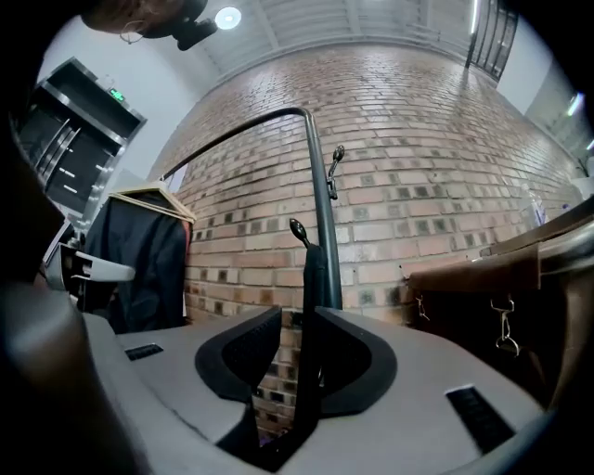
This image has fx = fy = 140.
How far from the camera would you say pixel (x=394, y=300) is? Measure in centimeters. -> 31.8 cm.
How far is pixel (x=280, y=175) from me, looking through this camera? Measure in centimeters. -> 55.2 cm.
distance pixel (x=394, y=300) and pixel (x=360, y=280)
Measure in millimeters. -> 112 mm.
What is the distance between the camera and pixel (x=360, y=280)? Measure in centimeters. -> 36.1 cm.
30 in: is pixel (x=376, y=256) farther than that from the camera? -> No.
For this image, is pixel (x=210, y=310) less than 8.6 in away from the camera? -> No.
